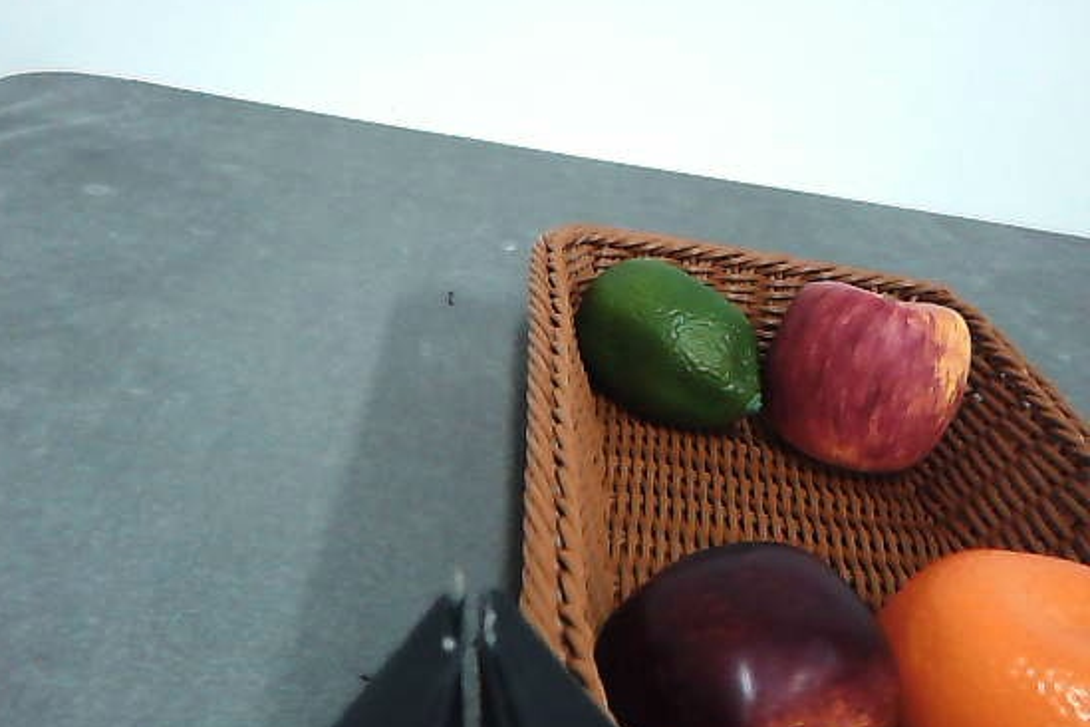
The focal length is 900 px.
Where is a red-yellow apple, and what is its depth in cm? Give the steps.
Pixel: (866, 368)
Opposite edges: (844, 467), (884, 297)
Apparent size = sqrt((884 - 844)^2 + (467 - 297)^2) = 175 px
Physical size ≈ 6.5 cm
Depth = focal length * physical size / apparent size = 900 * 6.5 / 175 = 33.4 cm
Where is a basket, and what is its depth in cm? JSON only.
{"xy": [628, 493], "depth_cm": 33.3}
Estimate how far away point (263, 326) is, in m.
0.420
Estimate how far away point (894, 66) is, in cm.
67.3
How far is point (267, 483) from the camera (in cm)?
32.5
